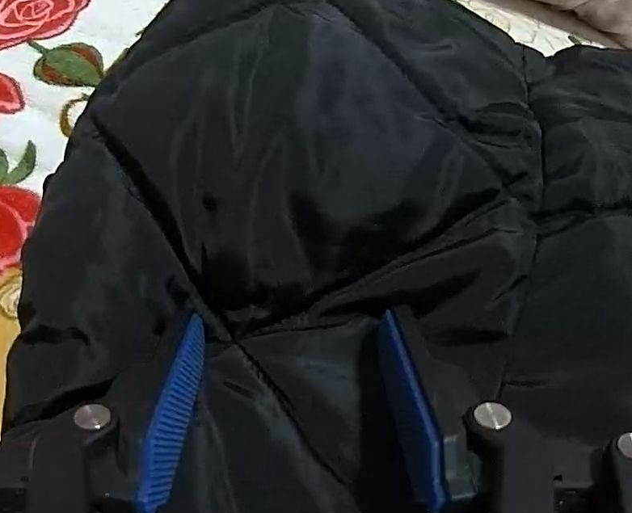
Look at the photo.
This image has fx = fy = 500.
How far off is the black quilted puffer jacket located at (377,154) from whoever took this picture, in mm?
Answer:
That's 117 millimetres.
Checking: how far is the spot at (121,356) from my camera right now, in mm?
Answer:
I'd estimate 101 millimetres.
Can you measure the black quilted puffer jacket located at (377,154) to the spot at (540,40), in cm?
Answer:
Close to 36.4 centimetres.
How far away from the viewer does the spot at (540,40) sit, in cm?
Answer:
Somewhere near 38.2 centimetres.
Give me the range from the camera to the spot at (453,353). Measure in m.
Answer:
Somewhere near 0.110 metres.
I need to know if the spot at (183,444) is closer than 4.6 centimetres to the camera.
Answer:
No
